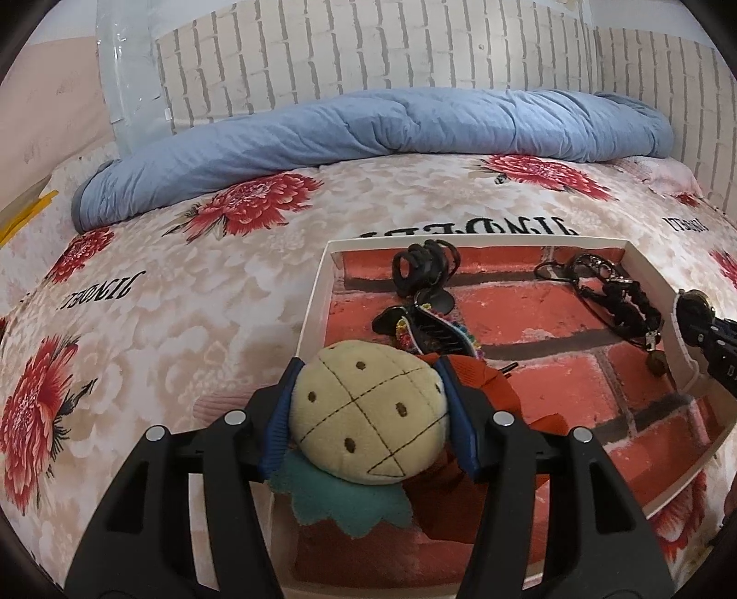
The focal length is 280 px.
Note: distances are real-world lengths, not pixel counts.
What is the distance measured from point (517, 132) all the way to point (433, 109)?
20.2 centimetres

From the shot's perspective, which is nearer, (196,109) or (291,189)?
(291,189)

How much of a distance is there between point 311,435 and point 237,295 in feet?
0.656

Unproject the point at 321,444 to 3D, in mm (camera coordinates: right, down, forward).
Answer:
(-15, 47, 78)

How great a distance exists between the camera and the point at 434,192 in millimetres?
384

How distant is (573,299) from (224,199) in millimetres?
571

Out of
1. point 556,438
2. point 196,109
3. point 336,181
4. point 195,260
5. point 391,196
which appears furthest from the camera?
point 196,109

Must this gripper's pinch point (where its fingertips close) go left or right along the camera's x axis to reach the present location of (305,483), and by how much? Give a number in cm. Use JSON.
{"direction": "left", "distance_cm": 2.0}

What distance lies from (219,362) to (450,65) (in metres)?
1.109

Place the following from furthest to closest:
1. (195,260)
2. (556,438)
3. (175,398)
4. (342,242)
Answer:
(195,260), (342,242), (175,398), (556,438)

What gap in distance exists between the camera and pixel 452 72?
2.503ft

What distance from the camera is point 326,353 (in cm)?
10.1

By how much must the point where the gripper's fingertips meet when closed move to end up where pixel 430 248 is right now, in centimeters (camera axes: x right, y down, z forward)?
(4.4, -6.7, 6.5)

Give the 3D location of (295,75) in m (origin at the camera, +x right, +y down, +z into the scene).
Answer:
(-0.249, -0.740, 0.736)

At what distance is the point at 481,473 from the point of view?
0.061m

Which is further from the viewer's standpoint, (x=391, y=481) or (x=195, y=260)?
(x=195, y=260)

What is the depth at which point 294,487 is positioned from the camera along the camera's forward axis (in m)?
0.076

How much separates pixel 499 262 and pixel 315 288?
0.165 meters

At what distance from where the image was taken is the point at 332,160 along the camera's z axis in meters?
0.555

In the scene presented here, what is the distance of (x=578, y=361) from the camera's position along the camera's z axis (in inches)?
6.16

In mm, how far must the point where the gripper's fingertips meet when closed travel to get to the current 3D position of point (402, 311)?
57

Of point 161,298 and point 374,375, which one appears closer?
point 374,375

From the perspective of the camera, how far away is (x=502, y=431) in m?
0.068

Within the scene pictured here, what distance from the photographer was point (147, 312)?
0.793ft

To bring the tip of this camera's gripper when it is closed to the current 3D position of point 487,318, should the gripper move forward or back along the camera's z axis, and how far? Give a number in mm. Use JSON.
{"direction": "forward", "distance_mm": 67}

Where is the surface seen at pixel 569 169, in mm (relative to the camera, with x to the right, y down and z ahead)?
(463, -284, 488)

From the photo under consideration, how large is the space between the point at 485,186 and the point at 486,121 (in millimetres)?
265
